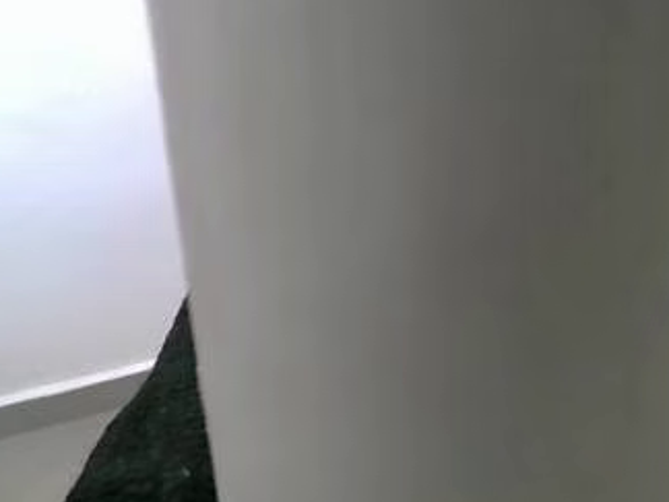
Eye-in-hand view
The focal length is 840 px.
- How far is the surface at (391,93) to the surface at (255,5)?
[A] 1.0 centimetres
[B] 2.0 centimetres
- A
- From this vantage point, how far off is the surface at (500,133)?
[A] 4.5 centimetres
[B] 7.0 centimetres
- A
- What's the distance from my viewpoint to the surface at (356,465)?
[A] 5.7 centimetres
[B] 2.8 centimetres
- A
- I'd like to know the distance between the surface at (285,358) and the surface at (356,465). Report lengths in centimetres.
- 0.9 centimetres.
